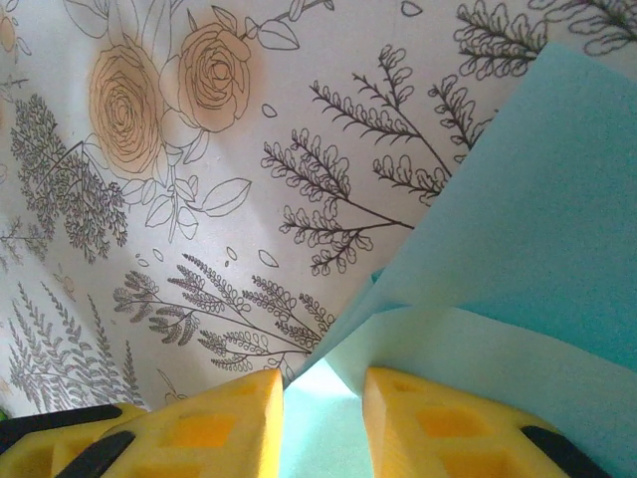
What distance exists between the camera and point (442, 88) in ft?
0.230

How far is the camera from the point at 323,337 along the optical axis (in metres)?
0.097

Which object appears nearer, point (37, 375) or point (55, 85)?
point (55, 85)

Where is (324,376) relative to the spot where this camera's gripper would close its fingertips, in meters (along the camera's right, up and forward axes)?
(0.000, 0.001, 0.003)

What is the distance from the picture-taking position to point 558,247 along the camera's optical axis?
0.062 m

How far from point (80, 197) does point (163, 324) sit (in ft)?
0.198

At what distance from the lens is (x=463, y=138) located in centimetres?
7.0

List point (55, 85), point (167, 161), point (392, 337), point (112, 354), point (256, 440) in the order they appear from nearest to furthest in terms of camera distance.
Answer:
point (256, 440), point (392, 337), point (167, 161), point (55, 85), point (112, 354)

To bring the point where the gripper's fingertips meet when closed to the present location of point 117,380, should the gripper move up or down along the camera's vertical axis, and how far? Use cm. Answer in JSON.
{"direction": "down", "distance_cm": 2.5}

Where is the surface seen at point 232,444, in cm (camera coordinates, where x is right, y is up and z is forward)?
(-1.4, -3.2, 6.0)

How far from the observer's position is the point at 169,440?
63 millimetres

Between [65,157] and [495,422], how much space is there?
16.4cm

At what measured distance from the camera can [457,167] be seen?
7.2 cm

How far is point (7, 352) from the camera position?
23.6 cm

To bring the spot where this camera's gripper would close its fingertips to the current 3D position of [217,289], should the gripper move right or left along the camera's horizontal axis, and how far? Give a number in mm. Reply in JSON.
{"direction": "left", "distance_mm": 32}

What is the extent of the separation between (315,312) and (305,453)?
1.63 inches

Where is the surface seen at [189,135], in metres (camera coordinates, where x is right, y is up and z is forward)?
(-0.037, 0.029, 0.108)

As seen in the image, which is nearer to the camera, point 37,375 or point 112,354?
point 112,354

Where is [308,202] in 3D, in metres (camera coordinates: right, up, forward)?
(-0.003, 0.008, 0.091)

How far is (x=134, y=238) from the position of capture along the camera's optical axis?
13.4 cm

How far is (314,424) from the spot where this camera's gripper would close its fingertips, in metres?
0.016

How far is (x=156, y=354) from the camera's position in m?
0.143

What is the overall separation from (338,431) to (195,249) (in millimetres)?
65

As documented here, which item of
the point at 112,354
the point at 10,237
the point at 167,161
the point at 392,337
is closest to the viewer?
the point at 392,337

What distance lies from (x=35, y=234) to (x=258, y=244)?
13.7 centimetres

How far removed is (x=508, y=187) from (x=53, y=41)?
0.510 ft

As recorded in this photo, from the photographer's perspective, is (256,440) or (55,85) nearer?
(256,440)
